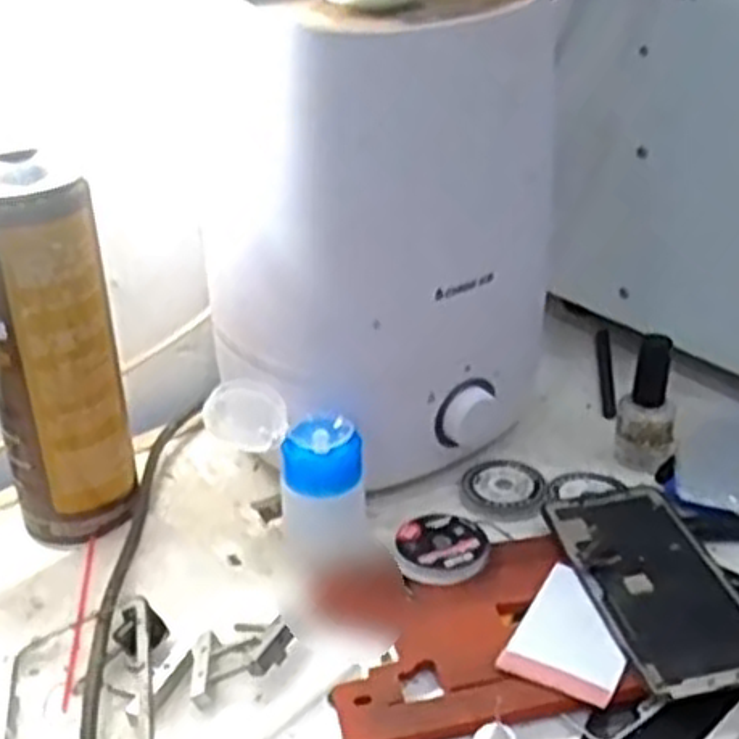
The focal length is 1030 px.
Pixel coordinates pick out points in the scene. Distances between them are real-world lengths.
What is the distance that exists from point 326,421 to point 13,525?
19.1 centimetres

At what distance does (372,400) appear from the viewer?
52.3 cm

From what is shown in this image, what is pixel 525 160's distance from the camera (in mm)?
520

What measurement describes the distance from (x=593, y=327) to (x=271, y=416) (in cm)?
28.2

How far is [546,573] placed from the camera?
1.630 ft

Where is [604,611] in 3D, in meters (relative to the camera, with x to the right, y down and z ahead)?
(0.109, 0.112, 0.474)

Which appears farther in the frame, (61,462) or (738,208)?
(738,208)

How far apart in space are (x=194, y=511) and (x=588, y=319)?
31.7cm

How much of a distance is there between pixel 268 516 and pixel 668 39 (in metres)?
0.355

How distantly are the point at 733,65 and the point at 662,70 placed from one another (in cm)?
4.5

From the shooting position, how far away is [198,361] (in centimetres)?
65.4

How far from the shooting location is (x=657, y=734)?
16.60 inches

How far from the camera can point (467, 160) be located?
0.498m

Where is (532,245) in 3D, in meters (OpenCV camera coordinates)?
(0.086, -0.066, 0.549)

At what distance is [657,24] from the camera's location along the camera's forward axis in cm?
60.1

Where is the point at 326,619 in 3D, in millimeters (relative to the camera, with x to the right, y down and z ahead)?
(-20, 118, 479)

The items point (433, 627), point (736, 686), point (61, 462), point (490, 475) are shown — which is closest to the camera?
point (736, 686)

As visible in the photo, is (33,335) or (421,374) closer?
(33,335)

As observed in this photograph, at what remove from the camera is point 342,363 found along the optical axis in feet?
1.696

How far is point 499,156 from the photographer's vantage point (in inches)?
20.00

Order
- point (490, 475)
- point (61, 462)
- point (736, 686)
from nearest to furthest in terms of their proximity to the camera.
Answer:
point (736, 686) → point (61, 462) → point (490, 475)

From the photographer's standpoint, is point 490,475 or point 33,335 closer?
point 33,335

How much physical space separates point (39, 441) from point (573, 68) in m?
0.391
